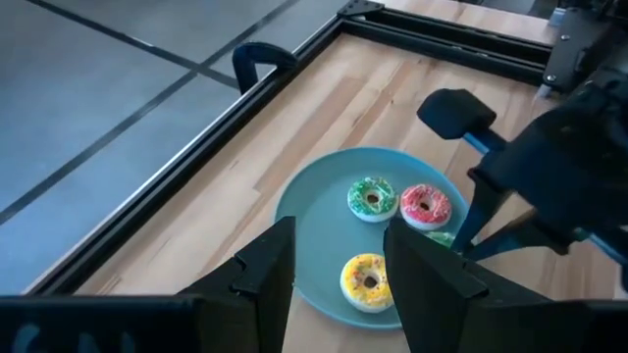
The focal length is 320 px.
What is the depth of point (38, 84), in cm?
220.7
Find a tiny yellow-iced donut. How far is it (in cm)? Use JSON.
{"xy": [365, 287], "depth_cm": 26.4}
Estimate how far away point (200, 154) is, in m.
0.373
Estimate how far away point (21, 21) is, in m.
2.809
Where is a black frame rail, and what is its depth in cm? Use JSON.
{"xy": [500, 54], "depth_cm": 45.8}
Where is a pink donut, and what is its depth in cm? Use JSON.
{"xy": [426, 205], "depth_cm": 31.9}
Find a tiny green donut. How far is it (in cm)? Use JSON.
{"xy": [371, 196], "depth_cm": 32.9}
